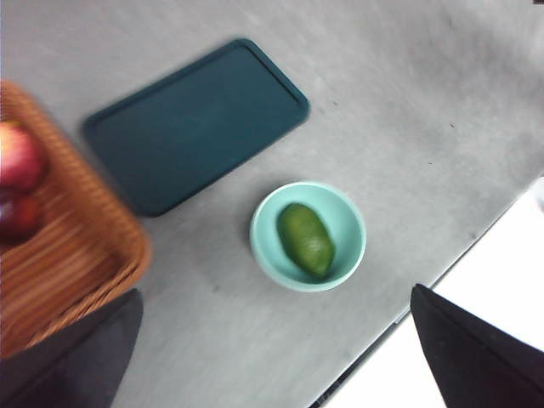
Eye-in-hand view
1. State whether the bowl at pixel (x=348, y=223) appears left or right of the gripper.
With the gripper as reference, the bowl at pixel (x=348, y=223) sits to the right.
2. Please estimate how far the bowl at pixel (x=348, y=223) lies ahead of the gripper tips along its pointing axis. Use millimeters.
Along the gripper's pointing direction, the bowl at pixel (x=348, y=223) lies ahead of the fingertips by 290 millimeters.
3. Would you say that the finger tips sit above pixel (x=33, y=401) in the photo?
Yes.
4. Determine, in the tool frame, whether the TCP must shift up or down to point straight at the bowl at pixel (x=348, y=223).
In the gripper frame, pointing straight at the bowl at pixel (x=348, y=223) requires the gripper to move down.
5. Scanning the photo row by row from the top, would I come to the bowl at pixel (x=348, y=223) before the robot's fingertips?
Yes.
